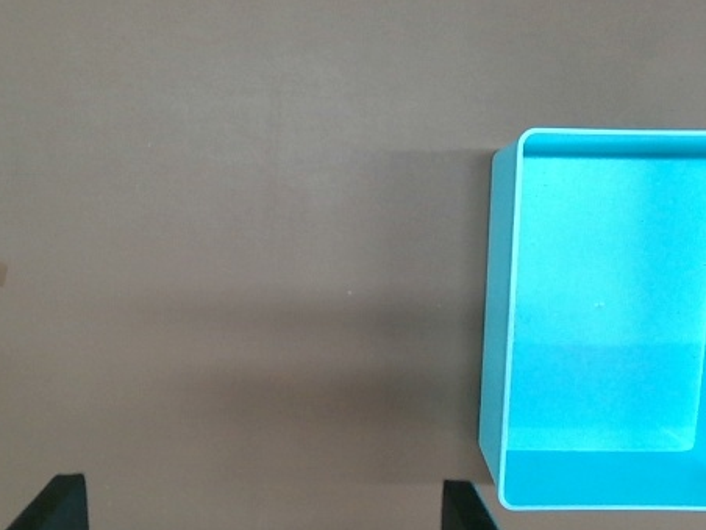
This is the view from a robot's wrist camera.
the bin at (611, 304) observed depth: 61 cm
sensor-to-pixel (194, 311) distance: 59 cm
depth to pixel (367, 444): 62 cm
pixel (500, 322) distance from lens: 54 cm
